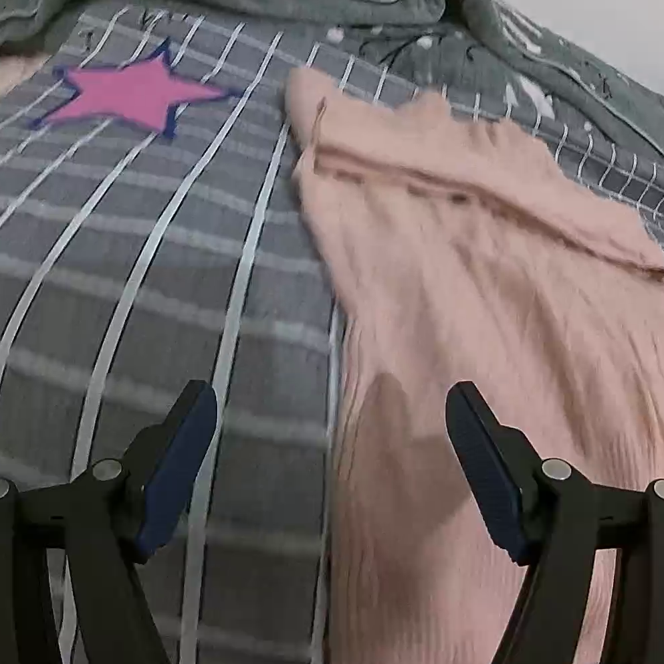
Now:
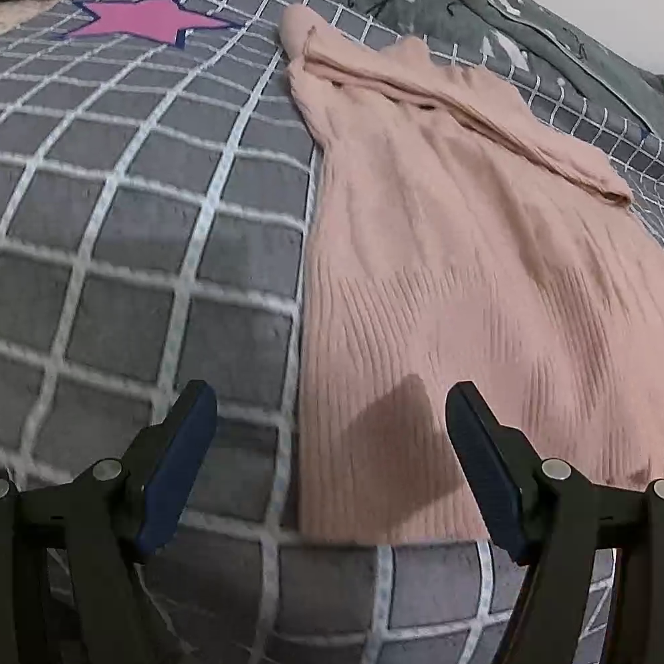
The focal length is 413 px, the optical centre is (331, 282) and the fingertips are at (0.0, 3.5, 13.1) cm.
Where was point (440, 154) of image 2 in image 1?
[475, 276]
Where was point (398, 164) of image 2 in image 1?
[428, 306]
